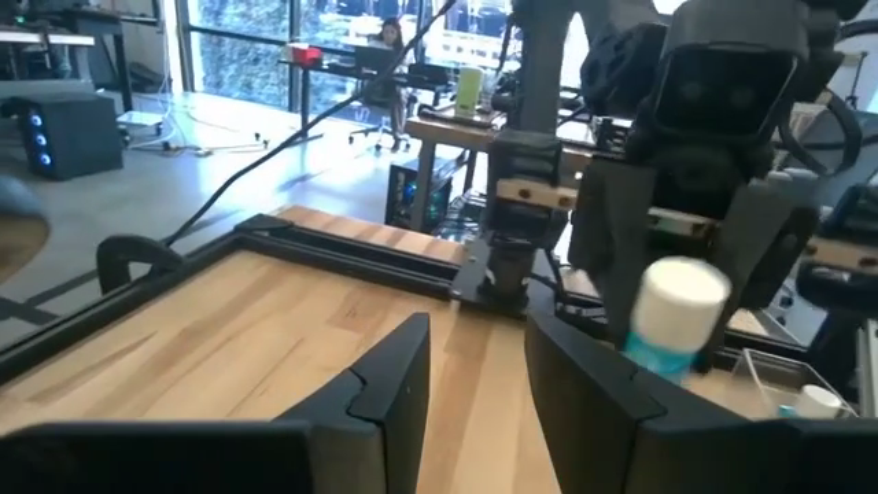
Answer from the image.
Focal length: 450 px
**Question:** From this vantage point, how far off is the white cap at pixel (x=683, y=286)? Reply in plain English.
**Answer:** The range from the camera to the white cap at pixel (x=683, y=286) is 13.4 cm.

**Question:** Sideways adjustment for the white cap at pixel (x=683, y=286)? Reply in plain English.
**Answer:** The left-right offset of the white cap at pixel (x=683, y=286) with respect to the end effector is 6.3 cm to the right.

